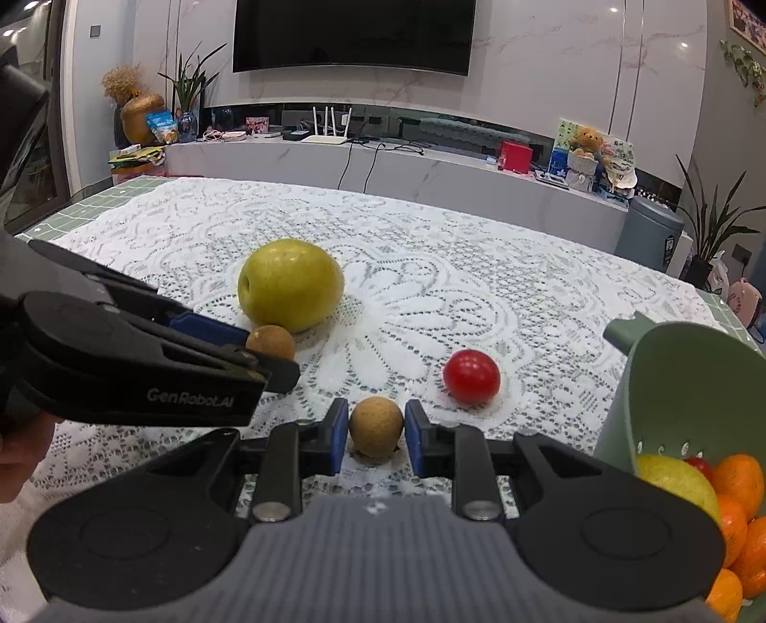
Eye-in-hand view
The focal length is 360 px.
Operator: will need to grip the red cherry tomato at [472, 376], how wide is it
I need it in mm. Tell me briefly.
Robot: The width of the red cherry tomato at [472, 376] is 32mm.
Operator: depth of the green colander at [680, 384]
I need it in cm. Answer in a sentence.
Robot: The camera is separated from the green colander at [680, 384] by 14.1cm.
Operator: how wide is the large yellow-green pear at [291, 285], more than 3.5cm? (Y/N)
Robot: Y
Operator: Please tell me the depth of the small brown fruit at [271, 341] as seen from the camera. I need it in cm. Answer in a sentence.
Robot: The small brown fruit at [271, 341] is at a depth of 18.8cm.
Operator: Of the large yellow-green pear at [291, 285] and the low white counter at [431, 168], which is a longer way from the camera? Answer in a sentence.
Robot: In terms of distance to the camera, between the large yellow-green pear at [291, 285] and the low white counter at [431, 168] the larger belongs to the low white counter.
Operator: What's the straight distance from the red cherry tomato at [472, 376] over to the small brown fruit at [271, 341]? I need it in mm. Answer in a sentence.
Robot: The 3D distance between the red cherry tomato at [472, 376] and the small brown fruit at [271, 341] comes to 108mm.
